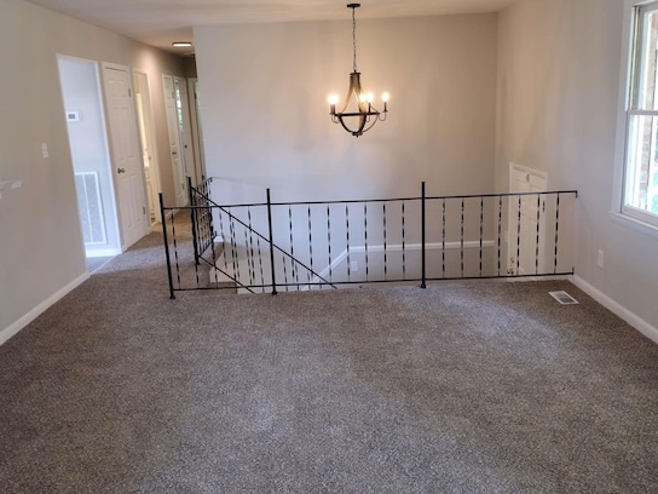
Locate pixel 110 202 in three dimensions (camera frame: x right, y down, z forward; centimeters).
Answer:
(-249, -50, 622)

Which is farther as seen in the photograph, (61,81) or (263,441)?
(61,81)

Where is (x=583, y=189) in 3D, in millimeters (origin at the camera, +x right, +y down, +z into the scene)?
(2073, -469, 4410)

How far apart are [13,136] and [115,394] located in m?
2.34

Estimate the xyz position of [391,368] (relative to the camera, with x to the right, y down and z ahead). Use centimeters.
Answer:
(38, 74, 334)

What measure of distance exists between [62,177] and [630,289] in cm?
482

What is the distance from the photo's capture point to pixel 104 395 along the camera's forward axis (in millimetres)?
3184

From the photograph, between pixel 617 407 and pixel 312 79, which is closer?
pixel 617 407

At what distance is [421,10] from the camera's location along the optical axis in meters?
5.77

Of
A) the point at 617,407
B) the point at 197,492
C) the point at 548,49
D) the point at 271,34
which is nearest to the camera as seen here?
the point at 197,492

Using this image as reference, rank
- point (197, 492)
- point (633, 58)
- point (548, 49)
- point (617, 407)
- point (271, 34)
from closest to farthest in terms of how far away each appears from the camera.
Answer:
point (197, 492)
point (617, 407)
point (633, 58)
point (548, 49)
point (271, 34)

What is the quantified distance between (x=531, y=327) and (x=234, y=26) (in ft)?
15.2

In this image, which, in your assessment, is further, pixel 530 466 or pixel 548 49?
pixel 548 49

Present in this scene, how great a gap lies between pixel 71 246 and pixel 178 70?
5.29 meters

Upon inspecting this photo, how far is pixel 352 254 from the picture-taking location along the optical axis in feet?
22.8

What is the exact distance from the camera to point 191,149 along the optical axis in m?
9.99

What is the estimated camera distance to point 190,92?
9.99 m

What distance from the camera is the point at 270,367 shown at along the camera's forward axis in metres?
3.45

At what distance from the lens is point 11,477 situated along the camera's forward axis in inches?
98.5

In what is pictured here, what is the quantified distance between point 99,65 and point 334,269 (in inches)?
141

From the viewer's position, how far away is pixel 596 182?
4.19m

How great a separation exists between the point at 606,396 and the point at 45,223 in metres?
4.40

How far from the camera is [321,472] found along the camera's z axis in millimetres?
2449
